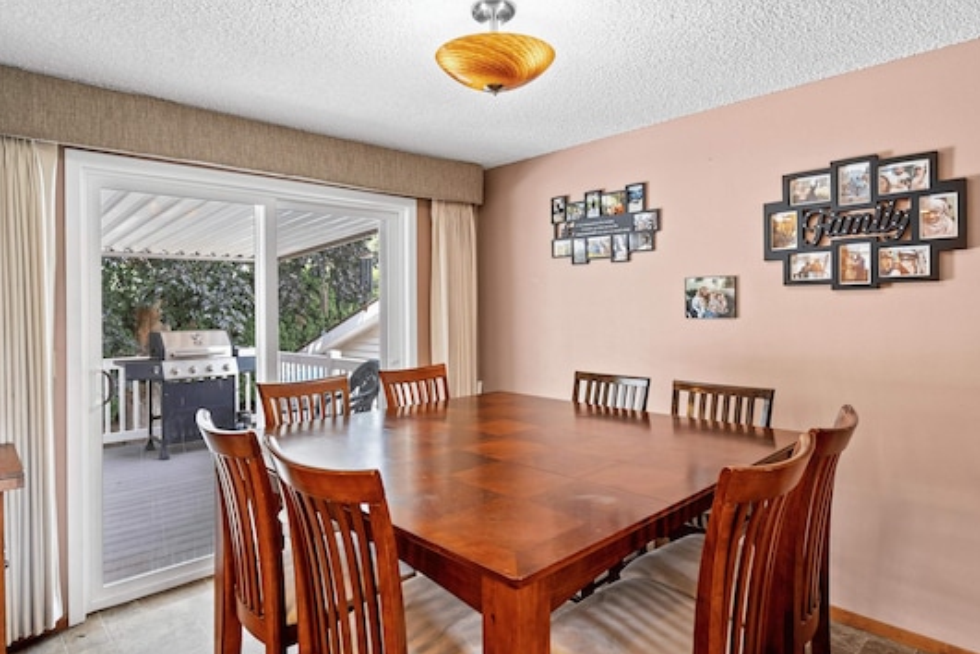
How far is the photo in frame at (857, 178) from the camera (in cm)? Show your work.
Edge pixels: (853, 157), (853, 206)
True size ≈ 21.4 cm
Apparent size = 206 - 157 = 49 px
Focal length ≈ 580 px
Distance = focal length × true size / apparent size = 580 × 21.4 / 49 = 253.3 cm
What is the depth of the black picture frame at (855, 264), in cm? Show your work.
Edge pixels: (855, 240), (855, 288)
True size ≈ 21.2 cm
Apparent size = 288 - 240 = 48 px
Distance = focal length × true size / apparent size = 580 × 21.2 / 48 = 256.2 cm
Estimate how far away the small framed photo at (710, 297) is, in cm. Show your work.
Edge pixels: (684, 297), (737, 297)
True size ≈ 28.2 cm
Apparent size = 737 - 684 = 53 px
Distance = focal length × true size / apparent size = 580 × 28.2 / 53 = 308.6 cm
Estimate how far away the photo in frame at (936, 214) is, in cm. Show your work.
Edge pixels: (944, 180), (944, 250)
True size ≈ 27.6 cm
Apparent size = 250 - 180 = 70 px
Distance = focal length × true size / apparent size = 580 × 27.6 / 70 = 228.7 cm
